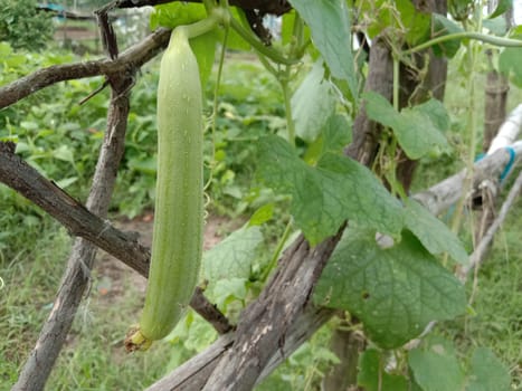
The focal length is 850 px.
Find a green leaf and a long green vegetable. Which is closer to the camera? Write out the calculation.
Green leaf: at (389, 286), depth: about 95.7 cm
Long green vegetable: at (174, 196), depth: about 63.3 cm
Comparison: 63.3 < 95.7
Closer: long green vegetable
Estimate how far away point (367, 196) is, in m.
0.87
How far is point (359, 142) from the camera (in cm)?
104.7
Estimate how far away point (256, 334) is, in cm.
84.7
